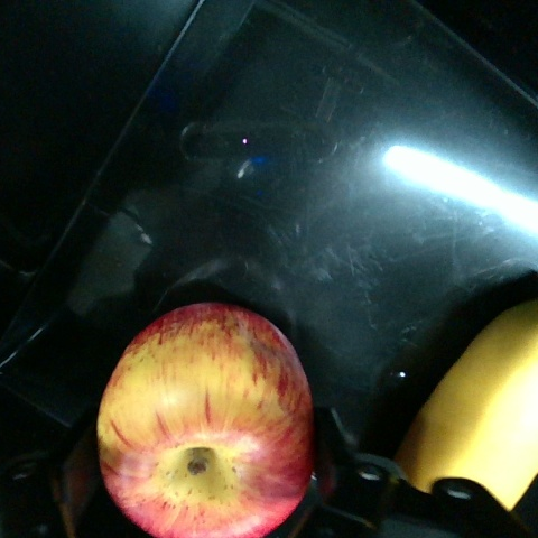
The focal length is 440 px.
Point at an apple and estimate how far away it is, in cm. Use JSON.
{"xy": [204, 423], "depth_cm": 11.8}
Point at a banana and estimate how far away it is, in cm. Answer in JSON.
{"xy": [513, 397], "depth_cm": 14.4}
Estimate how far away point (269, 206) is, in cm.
16.5
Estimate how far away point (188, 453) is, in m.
0.129
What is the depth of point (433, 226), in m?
0.163
